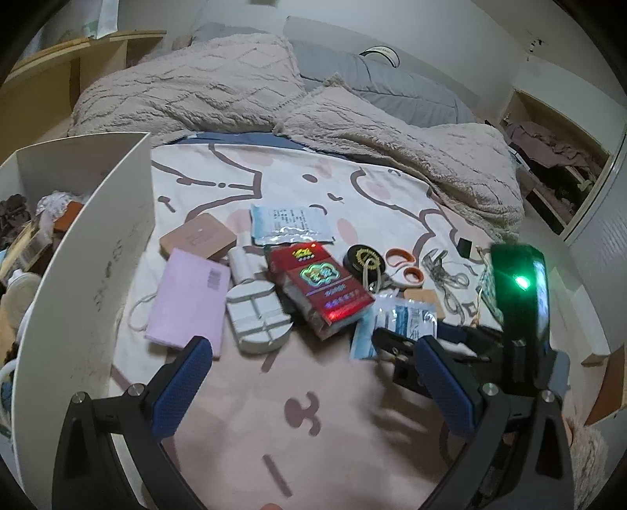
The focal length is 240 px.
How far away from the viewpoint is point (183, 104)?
1.184ft

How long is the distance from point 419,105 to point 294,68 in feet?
1.550

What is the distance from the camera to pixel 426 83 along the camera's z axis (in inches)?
26.10

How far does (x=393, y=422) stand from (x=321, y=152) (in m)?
0.474

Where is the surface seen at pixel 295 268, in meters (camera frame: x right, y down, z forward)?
(-0.013, -0.001, 0.208)

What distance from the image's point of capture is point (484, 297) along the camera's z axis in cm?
29.1

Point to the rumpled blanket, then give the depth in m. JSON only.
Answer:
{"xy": [392, 133], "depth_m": 0.468}

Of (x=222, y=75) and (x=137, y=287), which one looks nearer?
(x=137, y=287)

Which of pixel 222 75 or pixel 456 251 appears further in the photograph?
pixel 222 75

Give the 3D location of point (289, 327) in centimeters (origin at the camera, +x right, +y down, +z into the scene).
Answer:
(-1.7, 4.8, 19.4)

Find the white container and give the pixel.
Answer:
[90,251]

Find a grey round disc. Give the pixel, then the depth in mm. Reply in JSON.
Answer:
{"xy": [257, 314], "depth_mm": 200}

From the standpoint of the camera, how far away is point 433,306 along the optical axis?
23.9 cm

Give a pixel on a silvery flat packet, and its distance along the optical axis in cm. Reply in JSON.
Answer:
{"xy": [290, 226], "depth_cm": 28.6}

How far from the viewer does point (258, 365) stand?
183mm

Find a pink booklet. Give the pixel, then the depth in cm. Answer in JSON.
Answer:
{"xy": [188, 298], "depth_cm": 18.8}

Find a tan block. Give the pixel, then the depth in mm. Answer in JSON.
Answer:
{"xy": [198, 237], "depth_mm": 241}

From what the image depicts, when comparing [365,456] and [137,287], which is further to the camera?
[137,287]

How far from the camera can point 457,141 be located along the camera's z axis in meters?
0.527

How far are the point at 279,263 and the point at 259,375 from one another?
9.6 cm

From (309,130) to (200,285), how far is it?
0.410 metres

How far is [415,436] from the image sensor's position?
16.2 centimetres

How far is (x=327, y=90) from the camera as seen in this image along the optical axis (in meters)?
0.580
